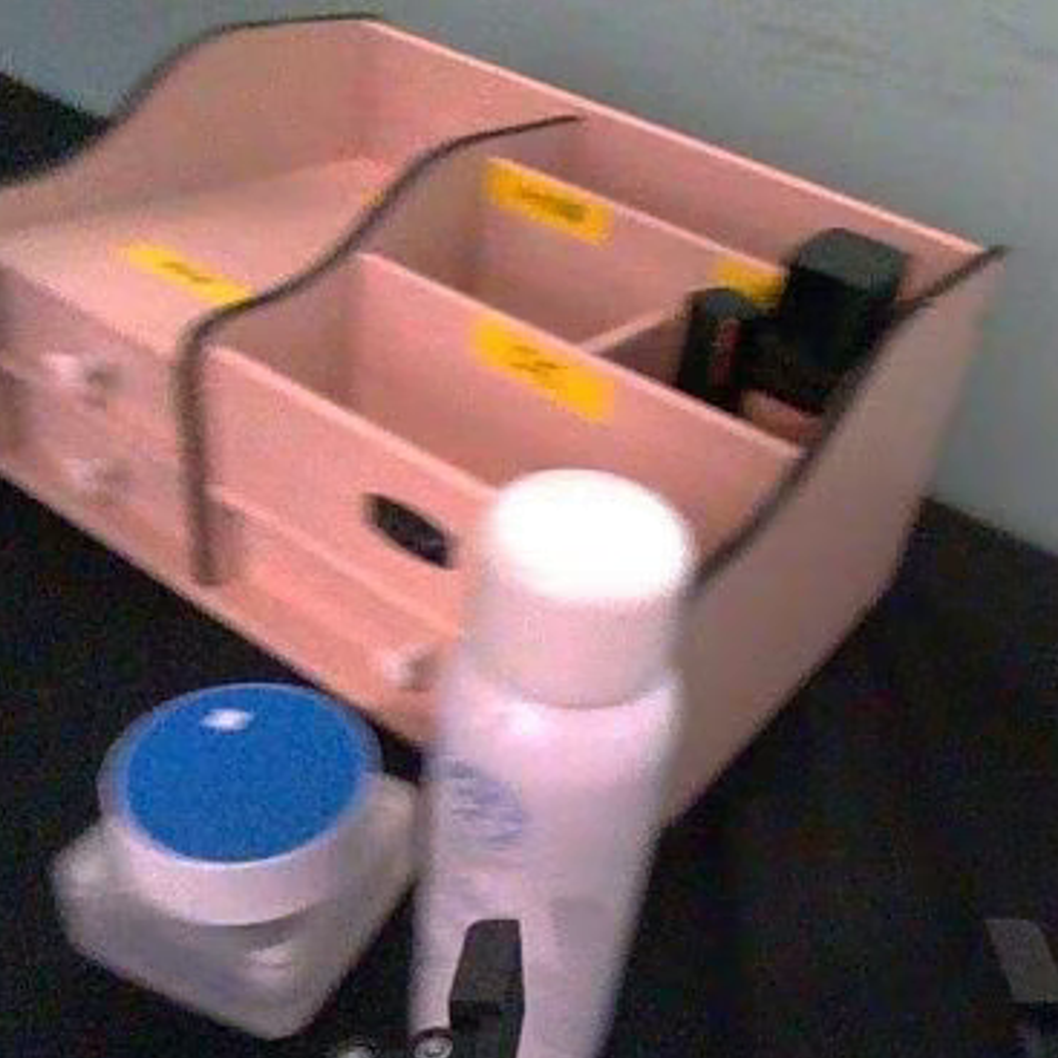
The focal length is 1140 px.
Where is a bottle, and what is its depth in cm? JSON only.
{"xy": [549, 768], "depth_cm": 18.8}
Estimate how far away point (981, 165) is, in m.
0.44
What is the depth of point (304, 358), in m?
0.35
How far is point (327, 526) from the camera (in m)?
0.32
